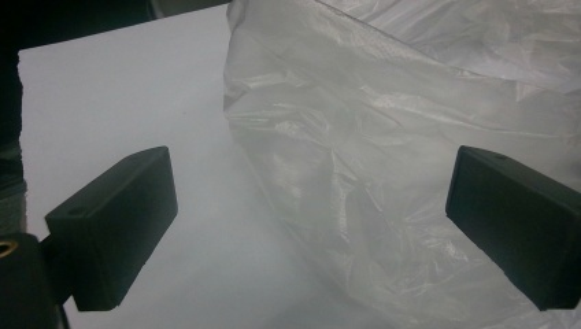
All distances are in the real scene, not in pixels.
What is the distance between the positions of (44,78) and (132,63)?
0.244 ft

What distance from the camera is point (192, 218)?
163 mm

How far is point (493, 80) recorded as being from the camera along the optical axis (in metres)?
0.106

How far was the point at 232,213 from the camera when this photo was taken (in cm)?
16.5

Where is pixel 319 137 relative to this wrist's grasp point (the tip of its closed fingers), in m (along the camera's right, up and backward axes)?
(0.004, 0.015, -0.031)

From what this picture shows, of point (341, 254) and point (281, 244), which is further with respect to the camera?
point (281, 244)

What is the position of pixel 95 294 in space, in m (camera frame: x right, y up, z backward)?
(-0.042, -0.028, -0.063)

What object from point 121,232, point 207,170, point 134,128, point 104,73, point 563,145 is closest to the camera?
point 121,232

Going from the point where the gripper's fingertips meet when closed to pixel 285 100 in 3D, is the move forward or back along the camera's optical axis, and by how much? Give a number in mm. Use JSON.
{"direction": "forward", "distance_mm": 35}

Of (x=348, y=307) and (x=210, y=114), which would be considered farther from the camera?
(x=210, y=114)

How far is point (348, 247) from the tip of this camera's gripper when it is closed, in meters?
0.037

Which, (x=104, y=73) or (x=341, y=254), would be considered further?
(x=104, y=73)

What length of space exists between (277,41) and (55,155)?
0.559ft

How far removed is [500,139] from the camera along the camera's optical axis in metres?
0.115

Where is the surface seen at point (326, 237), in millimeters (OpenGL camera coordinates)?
(15, -31, -127)

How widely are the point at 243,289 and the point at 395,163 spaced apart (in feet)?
0.305

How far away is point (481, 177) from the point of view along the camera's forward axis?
80 mm

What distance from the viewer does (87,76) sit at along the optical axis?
26.7 cm

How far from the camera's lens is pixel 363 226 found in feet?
0.416

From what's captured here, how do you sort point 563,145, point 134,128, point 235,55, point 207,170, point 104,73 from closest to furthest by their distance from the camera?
1. point 563,145
2. point 235,55
3. point 207,170
4. point 134,128
5. point 104,73

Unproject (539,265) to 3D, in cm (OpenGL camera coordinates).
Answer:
(5.5, -2.2, -6.6)

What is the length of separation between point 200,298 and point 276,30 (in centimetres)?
12.4

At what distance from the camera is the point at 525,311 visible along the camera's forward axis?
0.115 metres

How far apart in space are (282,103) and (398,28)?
0.188 meters

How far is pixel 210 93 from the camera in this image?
245 mm

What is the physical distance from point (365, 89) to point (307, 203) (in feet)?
0.182

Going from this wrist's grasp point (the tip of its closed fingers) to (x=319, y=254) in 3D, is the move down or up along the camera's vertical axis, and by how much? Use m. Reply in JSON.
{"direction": "down", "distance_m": 0.036}
